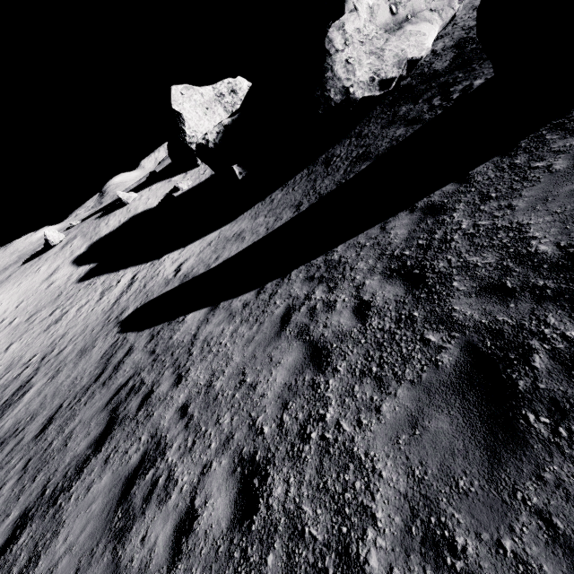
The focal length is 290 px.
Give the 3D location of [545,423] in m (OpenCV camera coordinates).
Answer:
(2.19, 1.16, 2.42)

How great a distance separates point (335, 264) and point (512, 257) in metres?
3.65

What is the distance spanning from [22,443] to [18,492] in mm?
2737

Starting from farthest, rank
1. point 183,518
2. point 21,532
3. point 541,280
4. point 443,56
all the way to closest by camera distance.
point 443,56, point 21,532, point 183,518, point 541,280

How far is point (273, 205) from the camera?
621 inches

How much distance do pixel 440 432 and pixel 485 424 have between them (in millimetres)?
405

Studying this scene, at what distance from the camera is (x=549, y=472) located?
2.19 meters

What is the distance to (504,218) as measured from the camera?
4.69 m

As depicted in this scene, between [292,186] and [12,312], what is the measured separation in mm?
25172

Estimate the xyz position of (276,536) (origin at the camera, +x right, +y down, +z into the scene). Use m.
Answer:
(-0.11, 2.62, 3.01)

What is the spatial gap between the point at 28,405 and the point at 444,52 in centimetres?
2615

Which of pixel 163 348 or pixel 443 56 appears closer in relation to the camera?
pixel 163 348

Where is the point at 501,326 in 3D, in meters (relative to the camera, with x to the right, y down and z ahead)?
(2.50, 0.46, 3.34)

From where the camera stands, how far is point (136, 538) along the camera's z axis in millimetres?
4039

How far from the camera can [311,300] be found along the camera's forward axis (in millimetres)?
6449

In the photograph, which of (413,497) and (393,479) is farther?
(393,479)

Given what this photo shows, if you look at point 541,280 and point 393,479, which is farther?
point 541,280

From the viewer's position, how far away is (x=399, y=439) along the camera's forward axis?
10.0ft

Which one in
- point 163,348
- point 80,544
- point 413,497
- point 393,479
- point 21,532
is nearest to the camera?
point 413,497

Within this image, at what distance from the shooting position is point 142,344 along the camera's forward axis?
1042 cm

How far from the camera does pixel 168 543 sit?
371 cm

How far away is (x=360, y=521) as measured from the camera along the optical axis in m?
2.68

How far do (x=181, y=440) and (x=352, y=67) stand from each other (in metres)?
17.7
